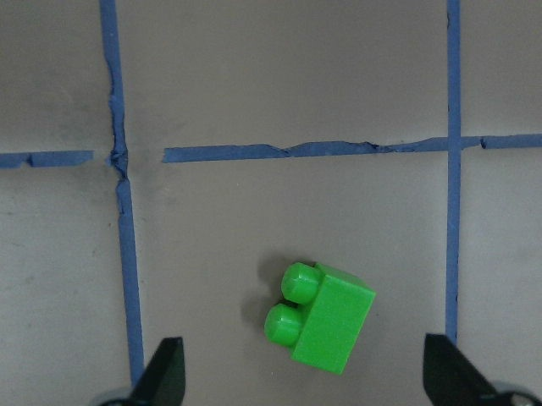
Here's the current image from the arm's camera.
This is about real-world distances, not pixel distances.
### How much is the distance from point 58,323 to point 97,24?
about 8.0 inches

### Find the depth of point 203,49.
about 10.3 inches

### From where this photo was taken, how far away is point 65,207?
about 10.4 inches

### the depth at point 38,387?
about 10.9 inches

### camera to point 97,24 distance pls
about 9.9 inches

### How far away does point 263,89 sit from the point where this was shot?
about 10.6 inches

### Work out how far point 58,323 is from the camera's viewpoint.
about 10.8 inches

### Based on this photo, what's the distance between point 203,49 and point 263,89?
about 1.9 inches

